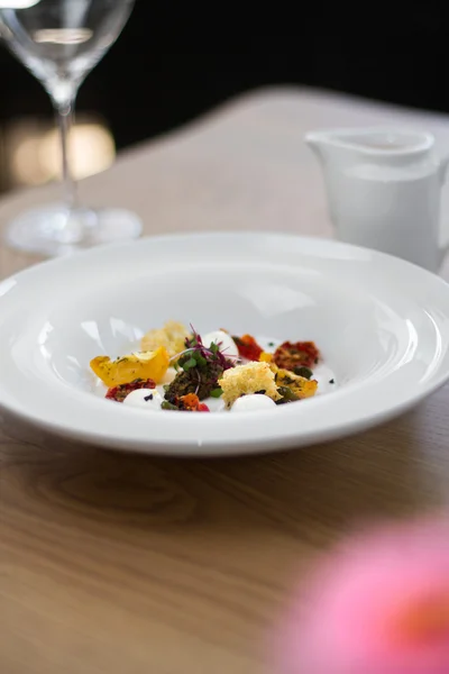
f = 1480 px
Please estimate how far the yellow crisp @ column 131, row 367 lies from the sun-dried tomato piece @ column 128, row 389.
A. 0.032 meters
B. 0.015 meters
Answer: B. 0.015 meters
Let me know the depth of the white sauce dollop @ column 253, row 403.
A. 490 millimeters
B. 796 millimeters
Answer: B. 796 millimeters
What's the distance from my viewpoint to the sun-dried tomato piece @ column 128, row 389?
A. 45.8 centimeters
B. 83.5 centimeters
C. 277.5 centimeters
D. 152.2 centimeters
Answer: B. 83.5 centimeters
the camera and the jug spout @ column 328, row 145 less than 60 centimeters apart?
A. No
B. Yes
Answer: A. No
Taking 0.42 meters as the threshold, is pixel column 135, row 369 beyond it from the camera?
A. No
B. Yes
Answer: B. Yes
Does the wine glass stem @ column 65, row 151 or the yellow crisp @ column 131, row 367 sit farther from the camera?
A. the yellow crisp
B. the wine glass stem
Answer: B. the wine glass stem
